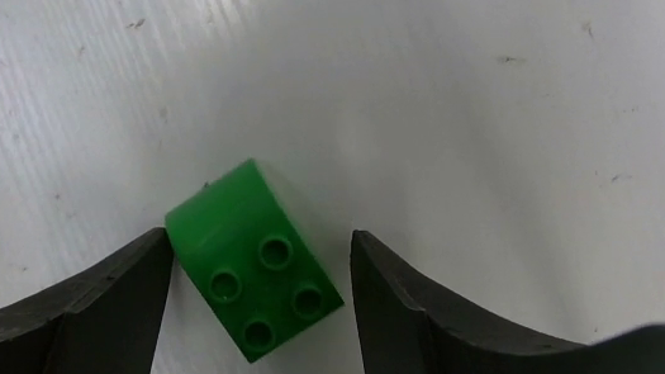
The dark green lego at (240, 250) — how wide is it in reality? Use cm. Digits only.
2.9
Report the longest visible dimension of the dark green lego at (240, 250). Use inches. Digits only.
1.8
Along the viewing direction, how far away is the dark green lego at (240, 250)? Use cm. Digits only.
12.8
